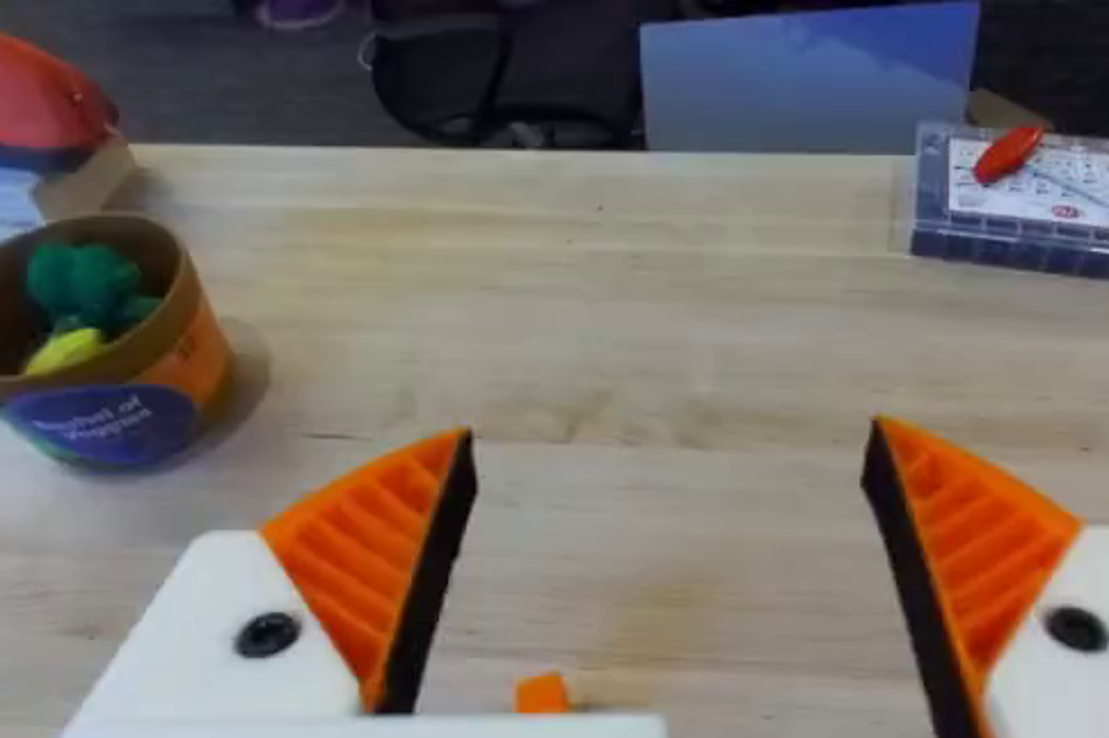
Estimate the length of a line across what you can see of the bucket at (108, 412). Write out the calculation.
True size ≈ 15.5 cm
Opposite edges: (26, 234), (127, 466)
Apparent size = √((127 - 26)² + (466 - 234)²) = 253 px
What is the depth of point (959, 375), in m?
0.538
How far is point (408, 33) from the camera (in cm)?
141.7
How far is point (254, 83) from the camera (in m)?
2.717
